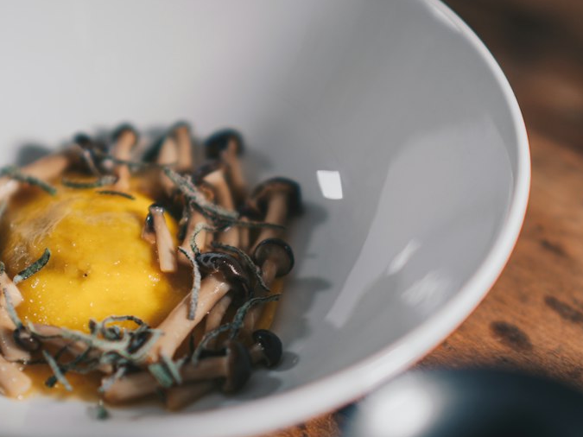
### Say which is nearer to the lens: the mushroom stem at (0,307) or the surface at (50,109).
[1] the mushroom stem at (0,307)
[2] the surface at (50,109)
[1]

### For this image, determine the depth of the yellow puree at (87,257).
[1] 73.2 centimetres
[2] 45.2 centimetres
[2]

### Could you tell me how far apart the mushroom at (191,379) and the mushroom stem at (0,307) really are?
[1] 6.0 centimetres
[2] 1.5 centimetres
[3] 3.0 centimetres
[1]

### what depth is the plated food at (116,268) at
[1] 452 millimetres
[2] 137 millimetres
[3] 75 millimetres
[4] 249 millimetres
[1]

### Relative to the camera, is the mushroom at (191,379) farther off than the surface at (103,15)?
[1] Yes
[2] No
[2]

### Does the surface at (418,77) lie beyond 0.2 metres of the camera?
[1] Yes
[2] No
[1]

